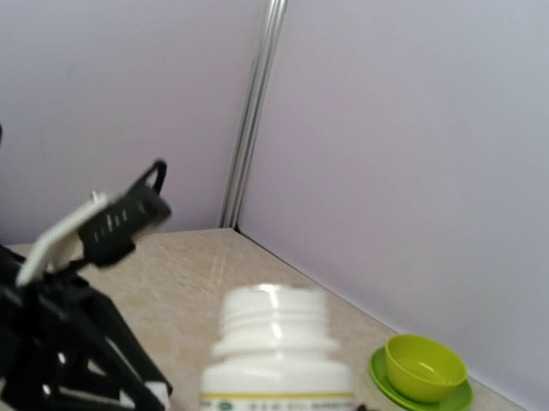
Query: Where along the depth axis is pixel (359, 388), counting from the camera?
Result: About 53.9 centimetres from the camera.
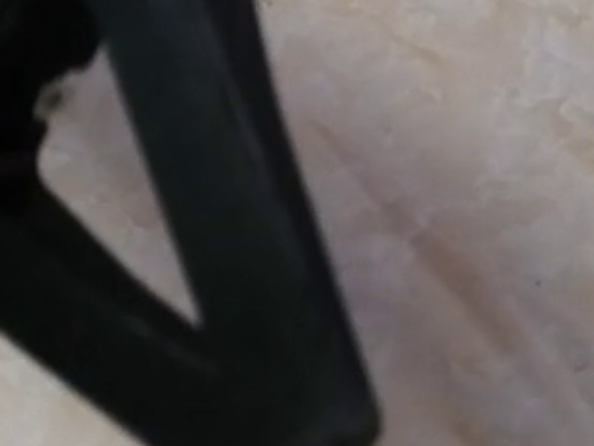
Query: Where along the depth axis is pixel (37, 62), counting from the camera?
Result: About 11.1 centimetres from the camera.
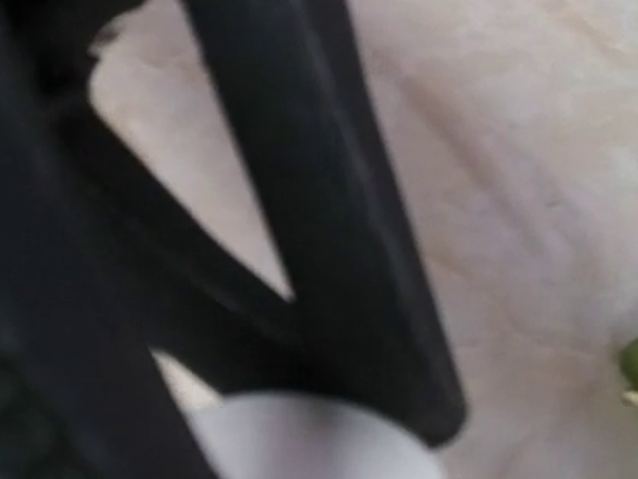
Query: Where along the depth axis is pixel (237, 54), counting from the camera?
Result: About 7.8 centimetres from the camera.
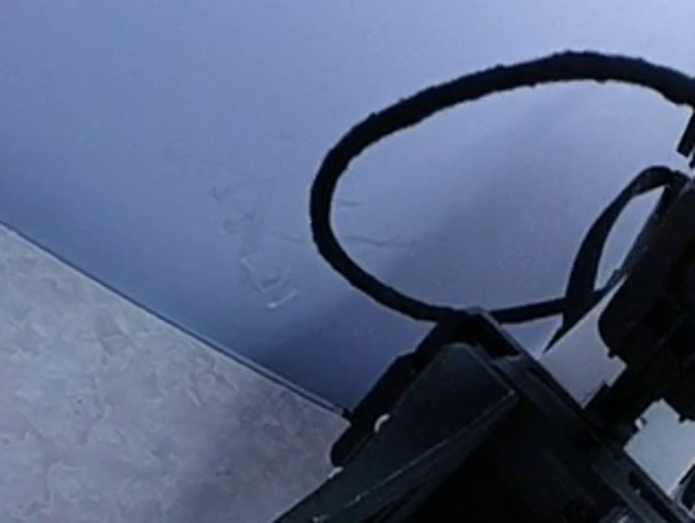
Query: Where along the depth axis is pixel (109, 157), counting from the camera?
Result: About 73.8 centimetres from the camera.
